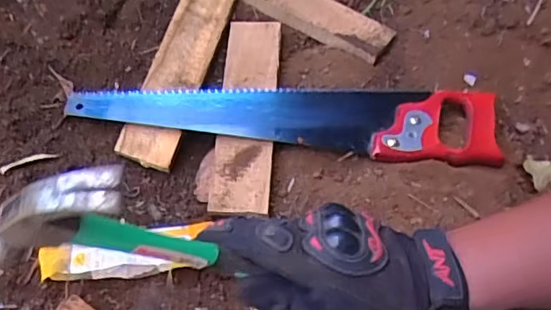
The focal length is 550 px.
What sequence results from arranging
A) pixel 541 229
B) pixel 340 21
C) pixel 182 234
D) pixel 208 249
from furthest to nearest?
pixel 340 21 → pixel 182 234 → pixel 541 229 → pixel 208 249

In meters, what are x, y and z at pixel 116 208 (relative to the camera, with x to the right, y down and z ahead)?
(-0.076, 0.026, 0.261)

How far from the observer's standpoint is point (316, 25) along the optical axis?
65.5 centimetres

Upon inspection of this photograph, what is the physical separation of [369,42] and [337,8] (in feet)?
0.219

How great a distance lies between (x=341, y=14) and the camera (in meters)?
0.671

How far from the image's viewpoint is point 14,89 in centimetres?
61.9

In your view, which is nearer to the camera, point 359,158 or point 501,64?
point 359,158

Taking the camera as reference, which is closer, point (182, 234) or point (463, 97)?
point (182, 234)

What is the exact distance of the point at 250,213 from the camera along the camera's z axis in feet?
1.821

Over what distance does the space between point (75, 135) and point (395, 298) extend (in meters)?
0.399

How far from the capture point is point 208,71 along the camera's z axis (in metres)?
0.630

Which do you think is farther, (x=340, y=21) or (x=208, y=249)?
(x=340, y=21)

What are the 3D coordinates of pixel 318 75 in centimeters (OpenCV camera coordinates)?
(4.9, -9.2, 63.5)

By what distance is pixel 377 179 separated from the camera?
574 mm

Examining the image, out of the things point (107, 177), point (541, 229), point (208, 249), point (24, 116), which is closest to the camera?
point (107, 177)

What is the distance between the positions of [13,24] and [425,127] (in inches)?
20.34

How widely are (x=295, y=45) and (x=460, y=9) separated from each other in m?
0.203

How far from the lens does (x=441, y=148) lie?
576mm

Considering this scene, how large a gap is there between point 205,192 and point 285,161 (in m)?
0.092

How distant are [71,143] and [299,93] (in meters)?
0.258

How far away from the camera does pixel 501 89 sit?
64.6cm

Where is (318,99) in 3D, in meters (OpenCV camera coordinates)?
(0.047, -0.062, 0.609)

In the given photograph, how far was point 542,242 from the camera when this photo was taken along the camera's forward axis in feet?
1.317
